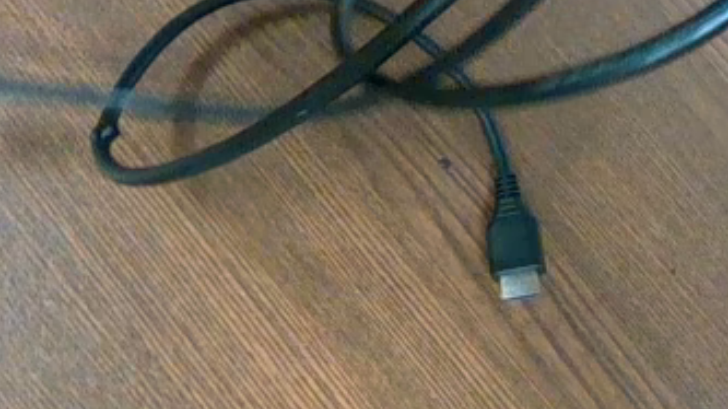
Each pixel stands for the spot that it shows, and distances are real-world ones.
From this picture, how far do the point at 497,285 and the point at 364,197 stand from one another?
62 mm

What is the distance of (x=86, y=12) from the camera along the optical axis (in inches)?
11.32

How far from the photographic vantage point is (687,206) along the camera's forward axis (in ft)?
0.98

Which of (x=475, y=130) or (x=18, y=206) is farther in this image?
(x=475, y=130)

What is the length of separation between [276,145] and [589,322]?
0.461 feet

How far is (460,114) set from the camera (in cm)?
29.8

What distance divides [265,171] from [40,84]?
8.8cm

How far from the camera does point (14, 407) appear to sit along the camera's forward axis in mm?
233

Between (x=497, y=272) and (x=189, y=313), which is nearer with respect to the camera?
(x=189, y=313)

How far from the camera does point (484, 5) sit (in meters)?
0.32

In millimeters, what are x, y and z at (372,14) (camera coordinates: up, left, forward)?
(80, -4, 307)

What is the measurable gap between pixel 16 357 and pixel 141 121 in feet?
0.31

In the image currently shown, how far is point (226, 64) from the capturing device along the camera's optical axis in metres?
0.29

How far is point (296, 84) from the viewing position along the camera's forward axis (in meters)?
0.29

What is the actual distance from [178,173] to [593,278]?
16.6 centimetres

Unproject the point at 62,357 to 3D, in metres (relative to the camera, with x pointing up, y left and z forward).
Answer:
(-0.052, 0.101, 0.241)

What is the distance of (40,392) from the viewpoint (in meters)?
0.24

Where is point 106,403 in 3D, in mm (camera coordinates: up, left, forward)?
(-67, 86, 238)

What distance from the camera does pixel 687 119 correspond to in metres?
0.31

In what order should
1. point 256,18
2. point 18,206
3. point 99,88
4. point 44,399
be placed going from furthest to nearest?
point 256,18
point 99,88
point 18,206
point 44,399

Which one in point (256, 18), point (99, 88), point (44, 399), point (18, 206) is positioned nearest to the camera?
point (44, 399)

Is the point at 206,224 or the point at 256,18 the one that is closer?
the point at 206,224
